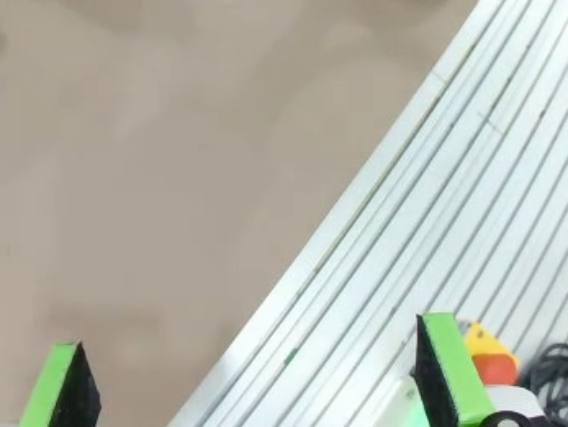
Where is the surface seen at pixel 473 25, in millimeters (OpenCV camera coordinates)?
(234, -226, 674)

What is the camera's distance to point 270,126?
45.0cm

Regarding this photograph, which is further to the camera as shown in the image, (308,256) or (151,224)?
(308,256)

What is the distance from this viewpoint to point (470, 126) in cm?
65.6

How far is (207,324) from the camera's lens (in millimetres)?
420

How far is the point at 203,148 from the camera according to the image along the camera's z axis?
1.427ft

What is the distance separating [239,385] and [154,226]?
21.9 cm

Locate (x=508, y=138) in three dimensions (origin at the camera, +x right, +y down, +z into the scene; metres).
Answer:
(0.267, -0.086, 0.667)

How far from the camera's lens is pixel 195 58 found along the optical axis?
0.442m

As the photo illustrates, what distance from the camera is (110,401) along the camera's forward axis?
396 millimetres

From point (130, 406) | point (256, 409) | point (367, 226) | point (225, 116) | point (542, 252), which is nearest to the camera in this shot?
point (130, 406)

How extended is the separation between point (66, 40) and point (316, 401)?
16.14 inches

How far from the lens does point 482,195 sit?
0.649m

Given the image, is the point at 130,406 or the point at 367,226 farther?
the point at 367,226

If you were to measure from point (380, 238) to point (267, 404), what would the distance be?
0.205 meters

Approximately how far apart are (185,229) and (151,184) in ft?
0.137

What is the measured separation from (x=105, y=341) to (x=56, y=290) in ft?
0.164

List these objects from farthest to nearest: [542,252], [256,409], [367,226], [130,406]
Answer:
[542,252] > [367,226] > [256,409] > [130,406]

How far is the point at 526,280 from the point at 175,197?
436 mm

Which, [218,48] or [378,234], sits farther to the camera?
[378,234]

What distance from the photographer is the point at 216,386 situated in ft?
1.829

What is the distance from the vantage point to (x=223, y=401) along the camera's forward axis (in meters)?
0.557

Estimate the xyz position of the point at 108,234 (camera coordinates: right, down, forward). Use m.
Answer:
(-0.124, 0.016, 0.410)
